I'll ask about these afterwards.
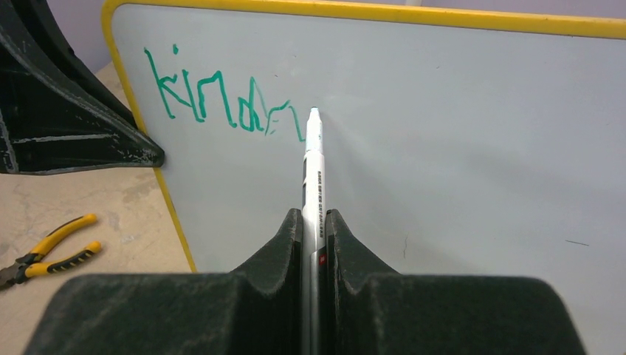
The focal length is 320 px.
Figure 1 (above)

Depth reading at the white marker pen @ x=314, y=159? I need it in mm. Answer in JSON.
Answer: {"value_mm": 148}
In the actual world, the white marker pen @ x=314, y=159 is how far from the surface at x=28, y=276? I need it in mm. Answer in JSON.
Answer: {"value_mm": 433}
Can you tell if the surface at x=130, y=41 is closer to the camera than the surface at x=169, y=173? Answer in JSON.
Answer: {"value": true}
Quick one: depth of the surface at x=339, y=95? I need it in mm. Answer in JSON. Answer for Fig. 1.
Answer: {"value_mm": 170}
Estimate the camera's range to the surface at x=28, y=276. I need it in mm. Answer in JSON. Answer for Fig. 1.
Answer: {"value_mm": 378}
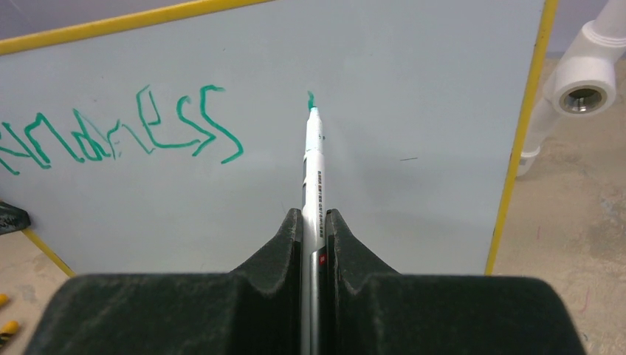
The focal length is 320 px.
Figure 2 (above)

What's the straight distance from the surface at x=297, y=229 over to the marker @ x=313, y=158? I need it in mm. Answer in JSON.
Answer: {"value_mm": 41}
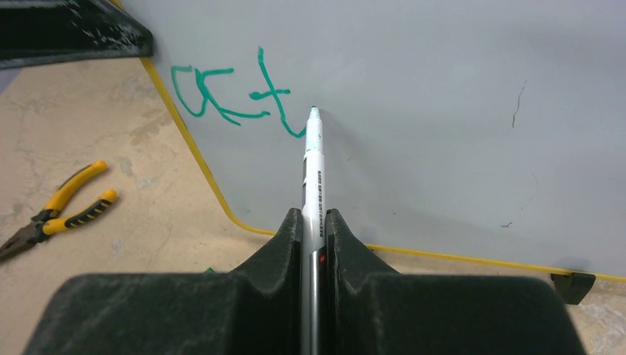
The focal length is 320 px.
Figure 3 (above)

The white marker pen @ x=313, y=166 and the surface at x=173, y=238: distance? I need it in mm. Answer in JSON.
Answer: {"value_mm": 235}
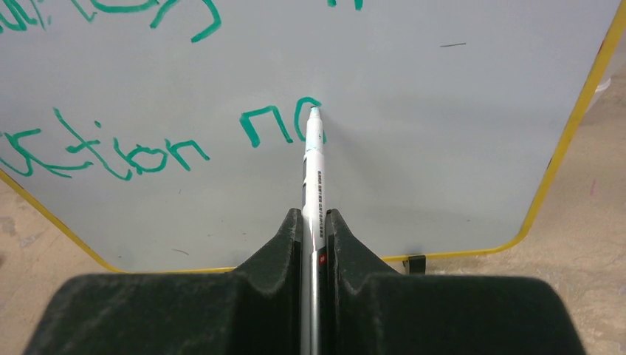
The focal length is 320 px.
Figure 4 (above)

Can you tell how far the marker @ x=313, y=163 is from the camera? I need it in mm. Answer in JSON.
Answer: {"value_mm": 143}
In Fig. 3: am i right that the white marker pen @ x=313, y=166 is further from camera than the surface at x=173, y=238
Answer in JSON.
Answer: {"value": false}
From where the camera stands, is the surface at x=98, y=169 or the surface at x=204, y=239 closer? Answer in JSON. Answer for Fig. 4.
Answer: {"value": "surface at x=98, y=169"}
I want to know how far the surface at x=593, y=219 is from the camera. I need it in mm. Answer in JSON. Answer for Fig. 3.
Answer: {"value_mm": 187}
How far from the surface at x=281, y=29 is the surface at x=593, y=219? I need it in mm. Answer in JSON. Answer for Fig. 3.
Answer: {"value_mm": 205}
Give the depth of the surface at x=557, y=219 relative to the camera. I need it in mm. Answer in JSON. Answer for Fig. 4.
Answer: {"value_mm": 274}
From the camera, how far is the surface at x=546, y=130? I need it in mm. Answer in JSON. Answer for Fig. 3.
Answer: {"value_mm": 153}
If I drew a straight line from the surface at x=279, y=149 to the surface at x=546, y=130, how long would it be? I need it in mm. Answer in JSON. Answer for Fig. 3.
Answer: {"value_mm": 144}
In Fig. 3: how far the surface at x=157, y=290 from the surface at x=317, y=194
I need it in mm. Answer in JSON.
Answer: {"value_mm": 105}
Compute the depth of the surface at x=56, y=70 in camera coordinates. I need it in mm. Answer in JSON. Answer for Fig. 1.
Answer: {"value_mm": 181}
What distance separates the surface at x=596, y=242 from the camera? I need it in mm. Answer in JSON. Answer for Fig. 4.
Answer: {"value_mm": 262}
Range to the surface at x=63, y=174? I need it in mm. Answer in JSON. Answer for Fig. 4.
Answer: {"value_mm": 206}
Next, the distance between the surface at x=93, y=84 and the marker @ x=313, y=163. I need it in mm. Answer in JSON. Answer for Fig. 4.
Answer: {"value_mm": 120}
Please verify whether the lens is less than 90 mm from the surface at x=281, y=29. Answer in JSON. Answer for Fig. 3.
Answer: {"value": false}
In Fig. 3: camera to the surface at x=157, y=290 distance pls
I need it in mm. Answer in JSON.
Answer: {"value_mm": 33}
